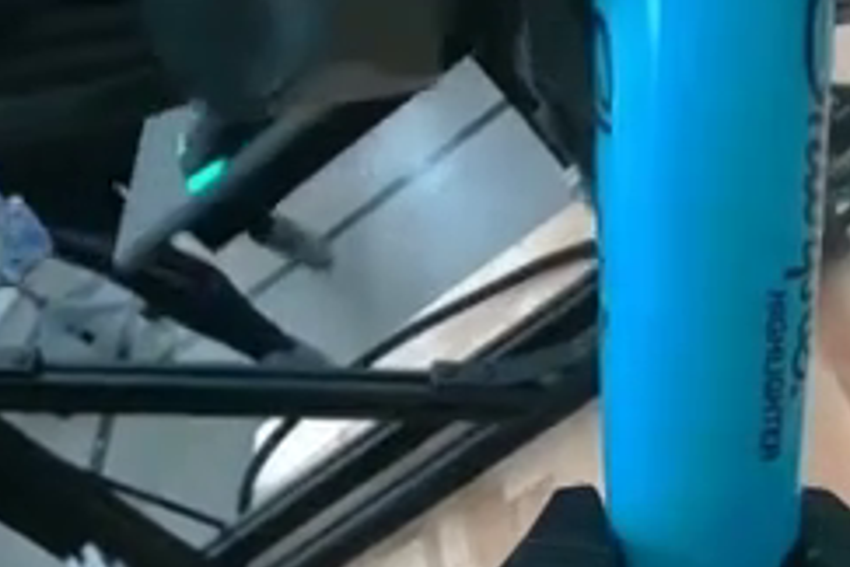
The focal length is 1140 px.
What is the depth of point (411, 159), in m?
2.876
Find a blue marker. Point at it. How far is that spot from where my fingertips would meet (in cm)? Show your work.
Where the fingertips would meet: at (700, 527), depth ~ 10.9 cm
Blue marker: at (687, 330), depth ~ 8.4 cm
Ahead = object depth - fingertip depth = 8.4 - 10.9 = -2.5 cm
Right of the fingertips ~ -0.3 cm
Down from the fingertips ~ -1.9 cm
Distance = sqrt(ahead**2 + right**2 + down**2) = sqrt((-2.5)**2 + (-0.3)**2 + (-1.9)**2) = 3.2 cm
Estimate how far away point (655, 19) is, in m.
0.076
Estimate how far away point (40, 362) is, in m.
0.533
